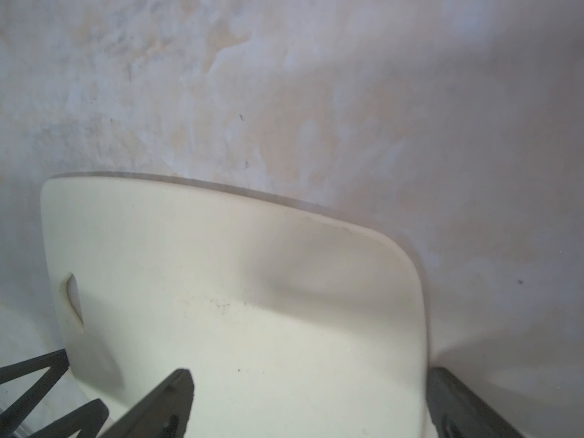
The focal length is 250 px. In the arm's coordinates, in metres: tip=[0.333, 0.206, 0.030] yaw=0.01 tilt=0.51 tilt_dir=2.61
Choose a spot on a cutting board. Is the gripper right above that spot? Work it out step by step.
Cutting board: pixel (264, 295)
Where the gripper would land: (323, 343)
Gap right in the picture ≈ -0.030 m
Gap up in the picture ≈ 0.014 m
Picture right, in the arm's axes = (cos(yaw), sin(yaw)) = (cos(0.01), sin(0.01)) = (1.000, 0.010)
Picture up, in the arm's axes = (-sin(yaw), cos(yaw)) = (-0.010, 1.000)
Move = gap right × picture right + gap up × picture up = -0.030 × (1.000, 0.010) + 0.014 × (-0.010, 1.000) = (-0.030, 0.014) m
Goal = tip + move = (0.333, 0.206) + (-0.030, 0.014) = (0.303, 0.220) m
Distance to move = √((-0.030)² + 0.014²) = 0.033 m
Lined up (within 0.02 m)? 0.033 ≥ 0.02, so no
